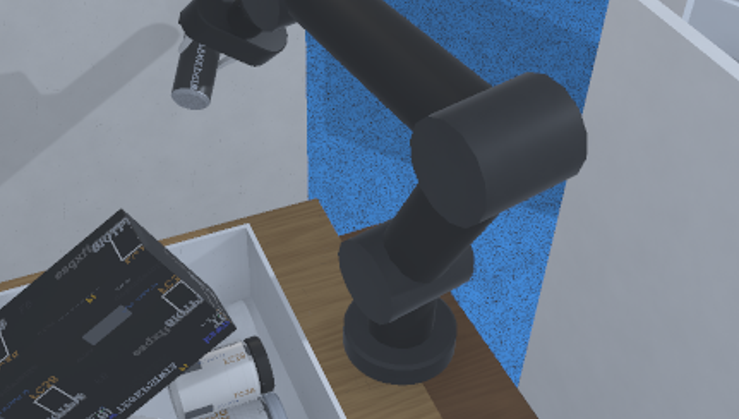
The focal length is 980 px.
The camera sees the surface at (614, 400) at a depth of 146.4 centimetres.
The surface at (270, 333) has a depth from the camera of 113.3 centimetres.
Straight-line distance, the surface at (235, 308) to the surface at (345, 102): 183.3 centimetres.
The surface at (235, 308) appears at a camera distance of 103.8 centimetres.
